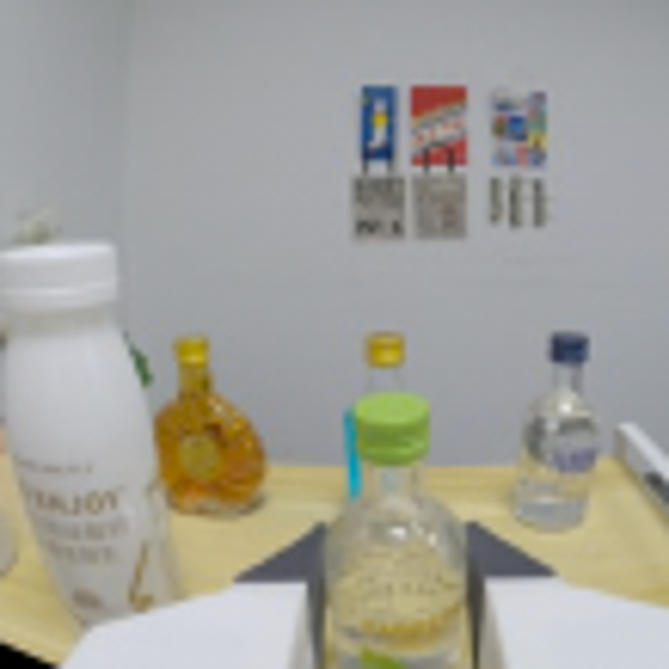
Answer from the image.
### Which is nearer in depth, the dark cap at 567,346 or the green cap at 389,426?
The green cap, by the look of it.

### Does the gap between the lens and the round amber bottle at 205,444 exceed 35cm?
nope

### Tell me the distance from the viewpoint to the yellow-capped bottle at 383,377.
Looks like 24.5cm.

### The surface at 248,260 and the wooden table at 279,506: which one is nearer to the camera?
It looks like the wooden table at 279,506 is nearer.

### Camera-to-white cap at 58,273 range?
Roughly 13.7cm.

